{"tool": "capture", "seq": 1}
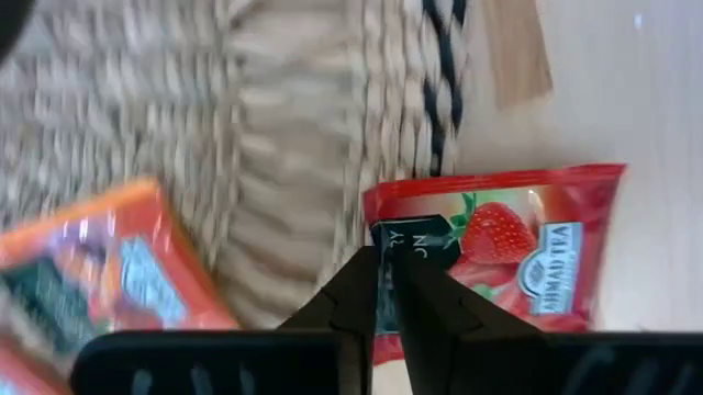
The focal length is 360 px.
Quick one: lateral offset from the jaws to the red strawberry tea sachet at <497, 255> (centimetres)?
3.2 centimetres right
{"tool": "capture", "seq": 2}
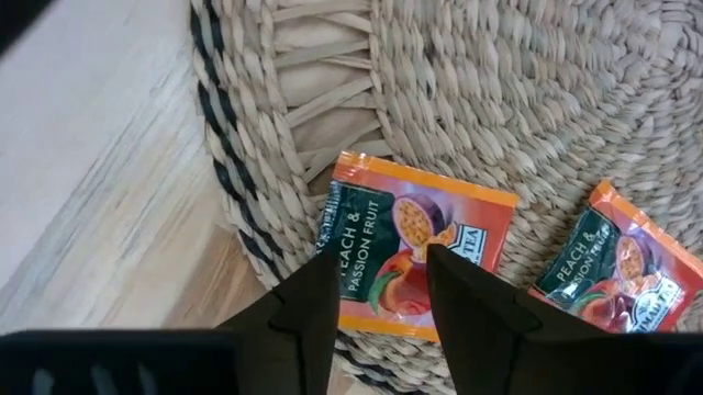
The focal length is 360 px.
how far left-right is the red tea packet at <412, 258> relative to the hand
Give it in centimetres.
1.2 centimetres right
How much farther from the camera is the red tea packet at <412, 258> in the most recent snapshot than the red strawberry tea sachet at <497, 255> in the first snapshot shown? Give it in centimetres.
3.0 centimetres
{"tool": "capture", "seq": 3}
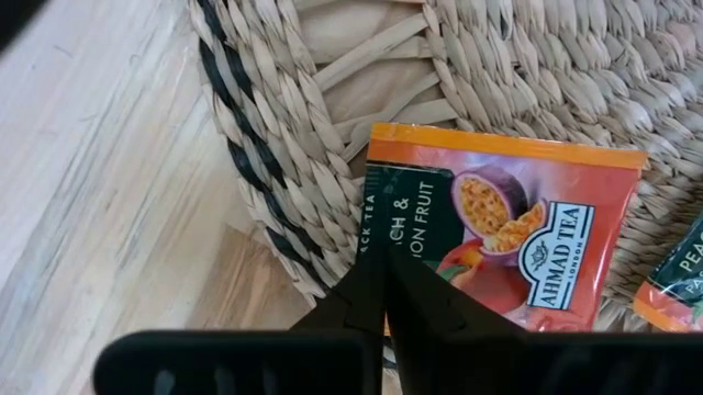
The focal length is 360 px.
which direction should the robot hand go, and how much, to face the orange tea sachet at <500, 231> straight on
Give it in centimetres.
3.2 centimetres right, then 1.3 centimetres up
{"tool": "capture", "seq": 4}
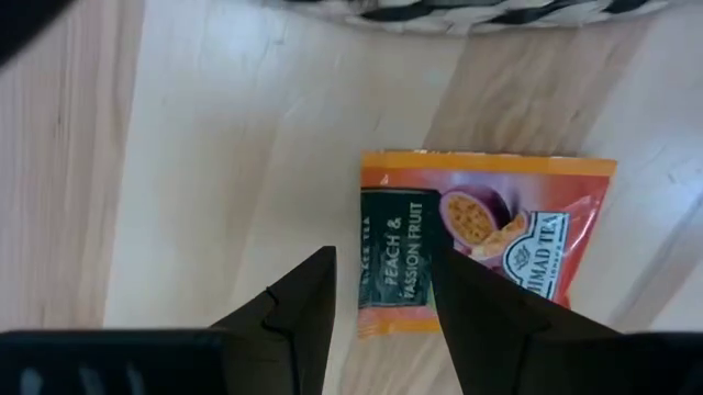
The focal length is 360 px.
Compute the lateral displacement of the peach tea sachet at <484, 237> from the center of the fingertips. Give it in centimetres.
3.2 centimetres right
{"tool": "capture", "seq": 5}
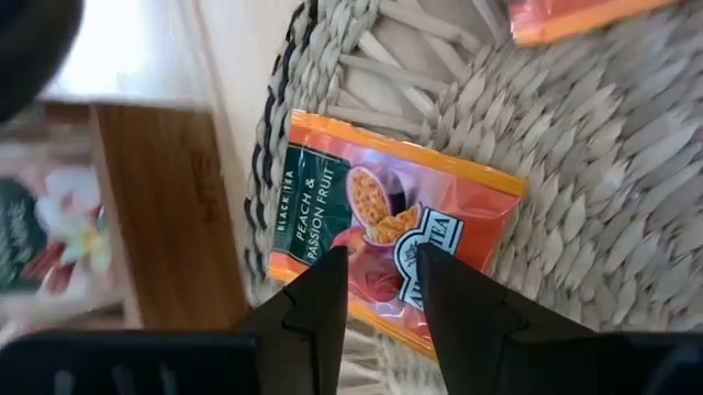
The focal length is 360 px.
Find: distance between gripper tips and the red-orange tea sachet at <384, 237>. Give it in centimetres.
roughly 0.9 centimetres
